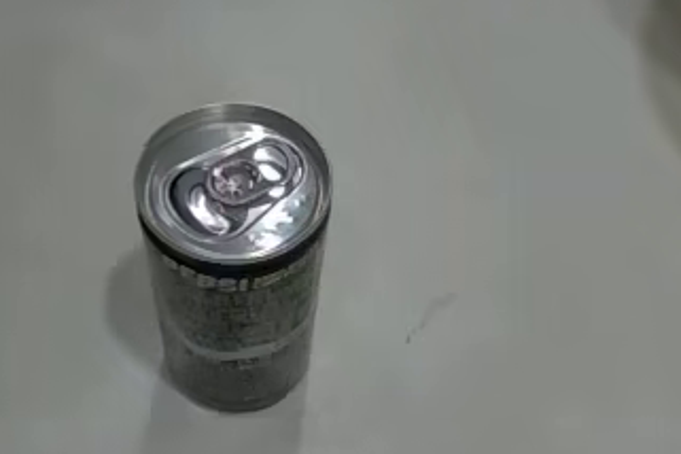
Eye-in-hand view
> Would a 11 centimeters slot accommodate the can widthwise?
Yes
